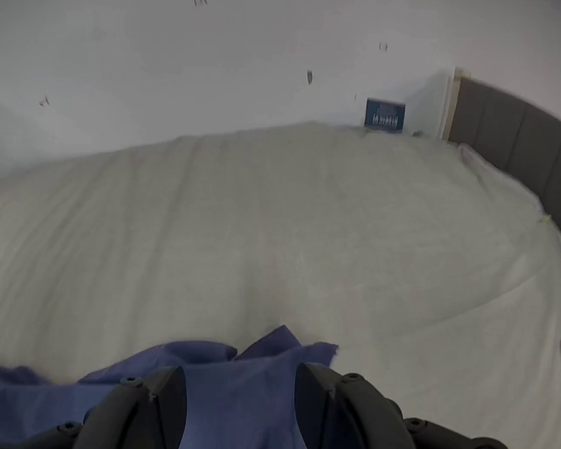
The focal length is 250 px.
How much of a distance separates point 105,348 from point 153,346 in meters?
0.052

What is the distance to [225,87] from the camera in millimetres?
717

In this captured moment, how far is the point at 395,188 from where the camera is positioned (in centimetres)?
43.3

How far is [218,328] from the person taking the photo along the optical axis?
0.665 feet

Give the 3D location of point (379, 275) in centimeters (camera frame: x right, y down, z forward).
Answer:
(11.4, 5.5, 26.4)

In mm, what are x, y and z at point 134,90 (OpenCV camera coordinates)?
(-456, -468, 648)

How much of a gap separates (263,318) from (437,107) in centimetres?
110.0

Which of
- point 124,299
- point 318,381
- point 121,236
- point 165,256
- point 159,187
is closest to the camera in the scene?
point 318,381

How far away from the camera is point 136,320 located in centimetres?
19.9

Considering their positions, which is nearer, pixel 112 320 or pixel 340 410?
pixel 340 410

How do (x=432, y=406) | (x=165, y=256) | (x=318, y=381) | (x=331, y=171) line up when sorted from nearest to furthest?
(x=318, y=381), (x=432, y=406), (x=165, y=256), (x=331, y=171)

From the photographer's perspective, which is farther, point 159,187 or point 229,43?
point 229,43

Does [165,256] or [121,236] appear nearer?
[165,256]

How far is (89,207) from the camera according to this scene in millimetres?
365

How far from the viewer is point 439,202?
407 millimetres

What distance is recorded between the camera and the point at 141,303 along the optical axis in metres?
0.215

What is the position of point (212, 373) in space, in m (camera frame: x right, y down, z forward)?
(-0.054, 0.123, 0.173)

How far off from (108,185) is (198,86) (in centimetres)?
45.9

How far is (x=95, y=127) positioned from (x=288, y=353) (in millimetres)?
946

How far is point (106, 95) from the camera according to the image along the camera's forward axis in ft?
2.055

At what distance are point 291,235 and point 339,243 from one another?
6.3 cm

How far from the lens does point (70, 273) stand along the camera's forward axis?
0.235 meters

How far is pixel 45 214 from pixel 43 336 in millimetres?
330
